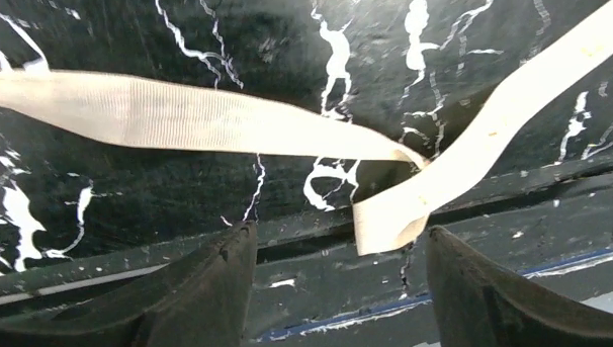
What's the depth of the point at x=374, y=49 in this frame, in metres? Maybe 0.172 metres.
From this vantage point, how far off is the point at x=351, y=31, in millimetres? The camera is 166 millimetres from the point at x=351, y=31.
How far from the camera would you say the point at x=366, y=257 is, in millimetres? I'd estimate 249 millimetres.
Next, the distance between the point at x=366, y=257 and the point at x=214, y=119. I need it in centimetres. It comes to 12.3 centimetres.
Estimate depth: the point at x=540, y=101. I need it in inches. About 7.8 inches.
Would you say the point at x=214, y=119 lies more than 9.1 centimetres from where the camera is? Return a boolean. true
